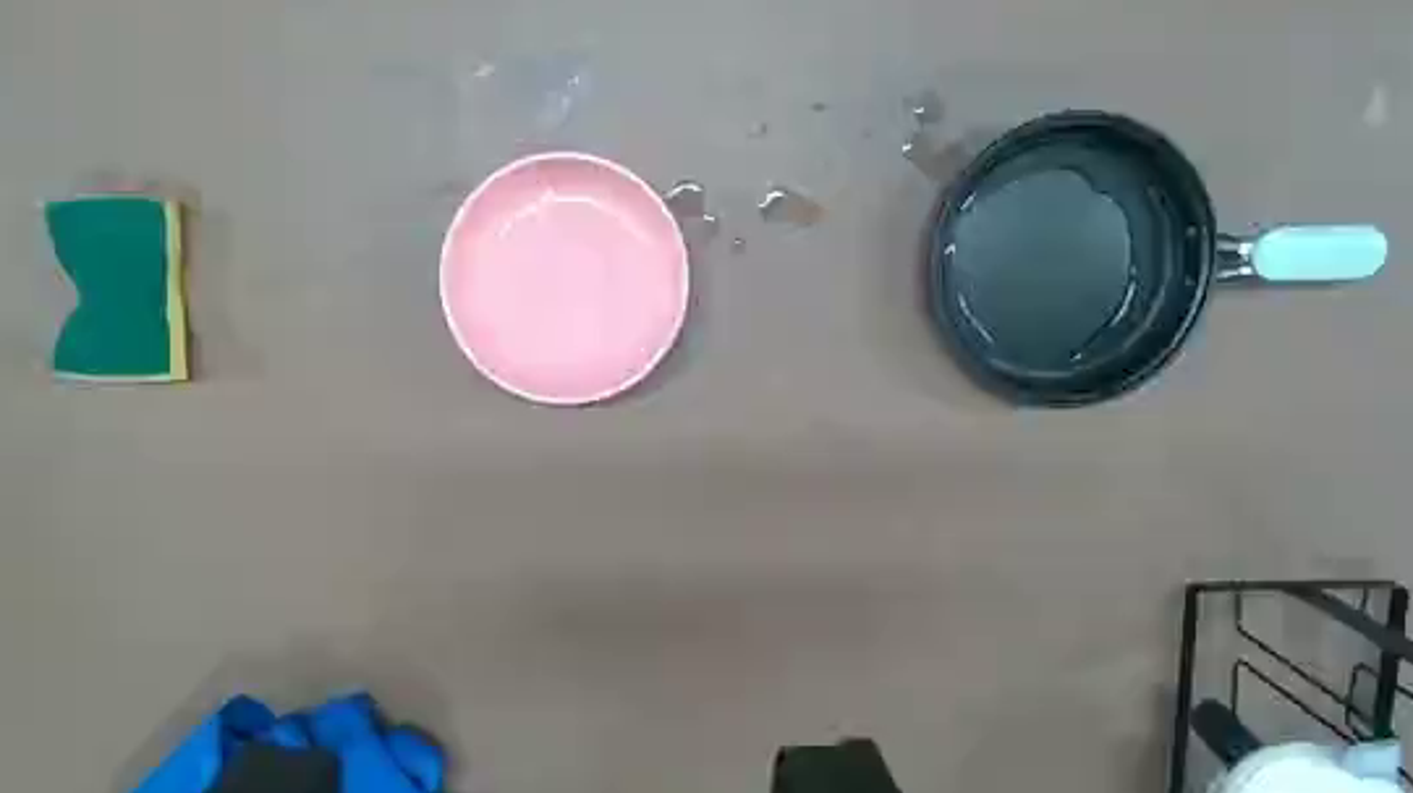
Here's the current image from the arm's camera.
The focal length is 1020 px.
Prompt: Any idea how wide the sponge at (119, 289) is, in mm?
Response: The sponge at (119, 289): about 65 millimetres.

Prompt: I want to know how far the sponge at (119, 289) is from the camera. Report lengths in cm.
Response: Maybe 58.6 centimetres.

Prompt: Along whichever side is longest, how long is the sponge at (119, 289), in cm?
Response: I'd say 10.6 centimetres.

